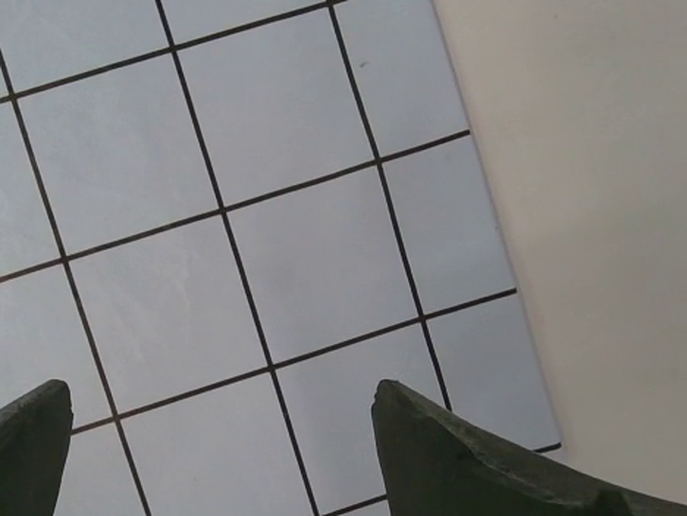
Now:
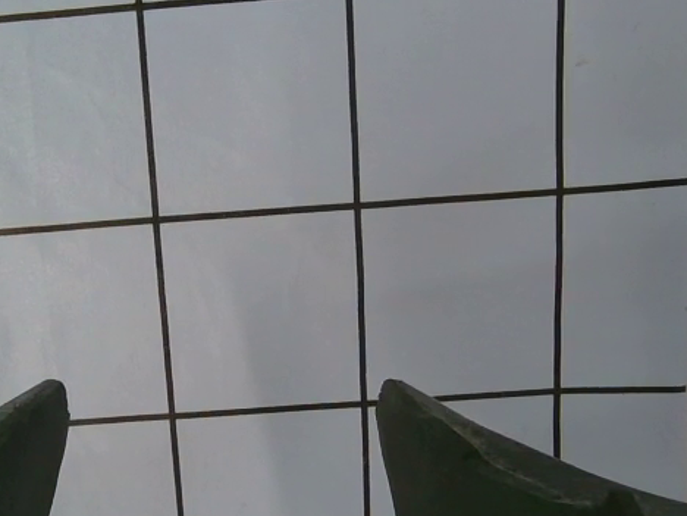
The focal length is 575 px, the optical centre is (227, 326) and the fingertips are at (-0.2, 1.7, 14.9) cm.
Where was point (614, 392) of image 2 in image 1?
[466, 307]
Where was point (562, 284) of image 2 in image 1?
[400, 231]
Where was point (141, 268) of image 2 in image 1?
[62, 301]
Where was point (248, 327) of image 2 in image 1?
[162, 329]
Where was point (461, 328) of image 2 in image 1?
[334, 286]
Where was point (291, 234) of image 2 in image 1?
[176, 245]
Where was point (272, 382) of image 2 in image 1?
[192, 369]
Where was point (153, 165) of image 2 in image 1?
[52, 216]
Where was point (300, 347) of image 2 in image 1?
[208, 334]
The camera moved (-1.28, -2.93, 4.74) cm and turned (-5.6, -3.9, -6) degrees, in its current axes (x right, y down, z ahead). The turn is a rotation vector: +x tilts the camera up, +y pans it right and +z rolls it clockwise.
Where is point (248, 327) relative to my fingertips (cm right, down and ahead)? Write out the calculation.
Same point in image 1: (162, 329)
Lens distortion: small
Corrected for the turn = (162, 329) rotated by (5.6, 3.9, 6) degrees = (204, 268)
Parallax in y = 268 − 327 = -59 px
Pixels from centre = 268 − 326 = -58 px
Depth = (focal length × move down − pixels from centre × move ahead) / parallax = (575 × (-2.93) − (-58) × 4.74) / (-59) = (-1684.75 − (-274.92)) / (-59) = -1409.83 / (-59) = 23.9 cm
Right of the camera = (x − centre x) × depth / focal length = (248 − 227) × 23.9 / 575 = 0.9 cm
Down from the camera = (y − centre y) × depth / focal length = (327 − 326) × 23.9 / 575 = 0.0 cm
Offset = (right, down, depth) − fingertips = (0.9, 0.0, 23.9) − (-0.2, 1.7, 14.9) = (1.1, -1.7, 9.0) cm
Would closing now pinch that exact spot? no
